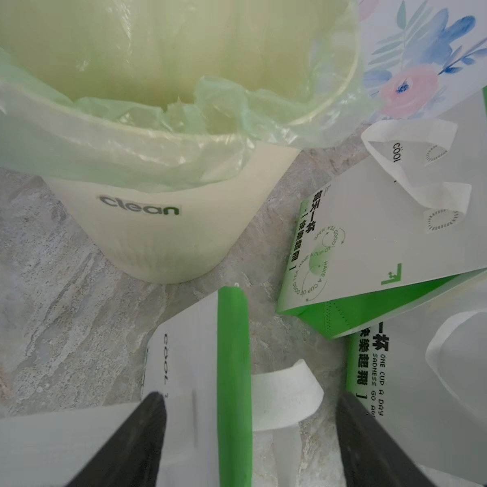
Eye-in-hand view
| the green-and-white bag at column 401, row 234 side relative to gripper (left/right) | right |
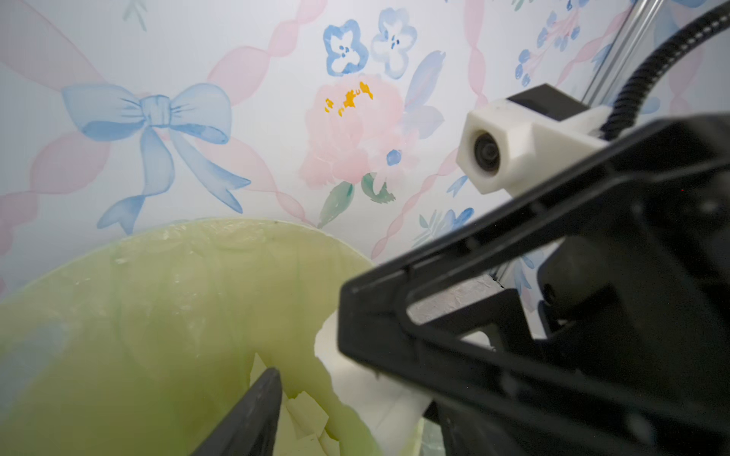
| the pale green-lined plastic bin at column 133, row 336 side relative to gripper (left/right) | left |
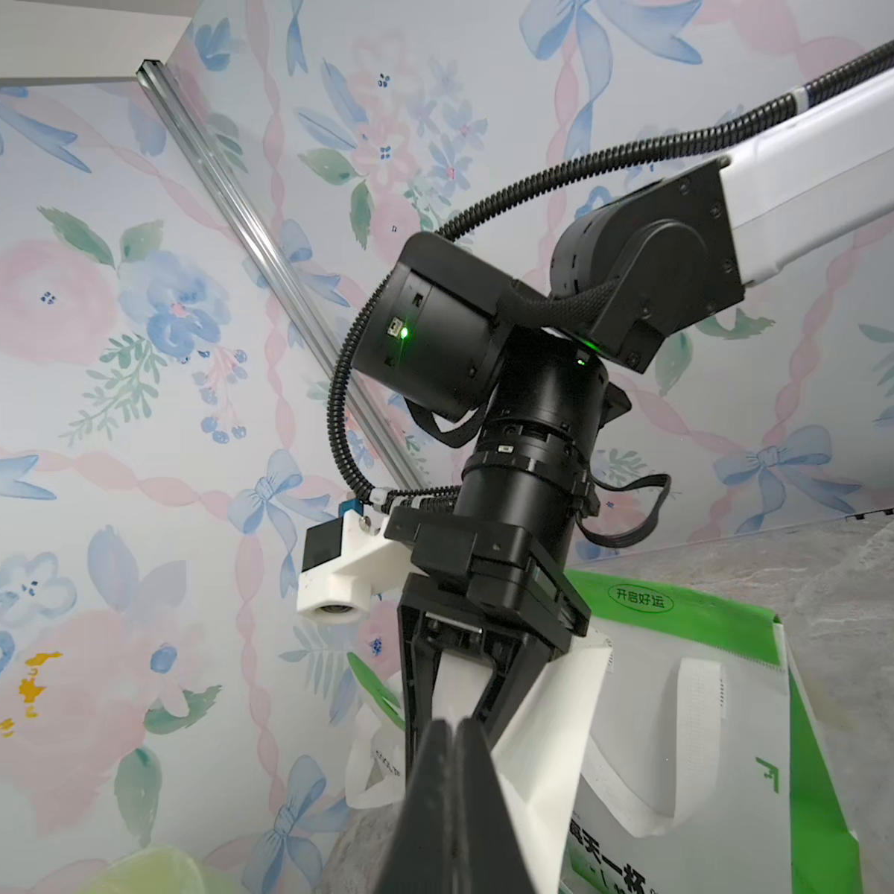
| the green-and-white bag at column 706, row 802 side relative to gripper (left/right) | right |
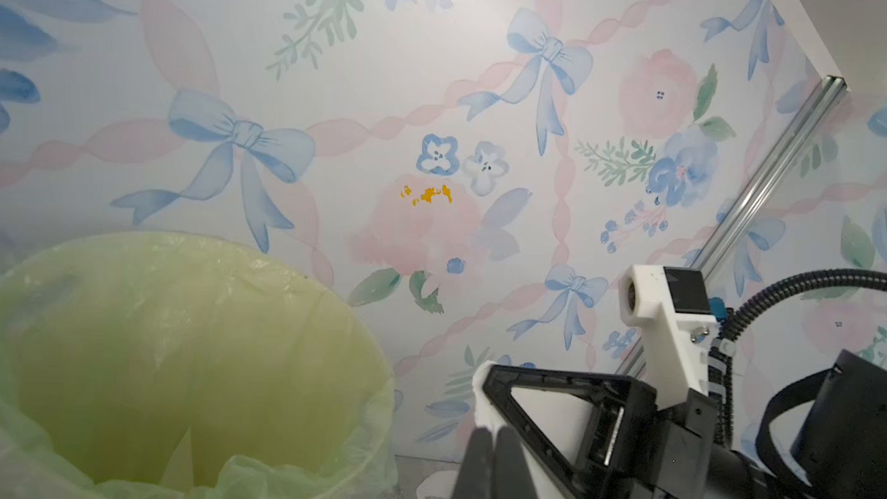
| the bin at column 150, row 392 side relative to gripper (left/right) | left |
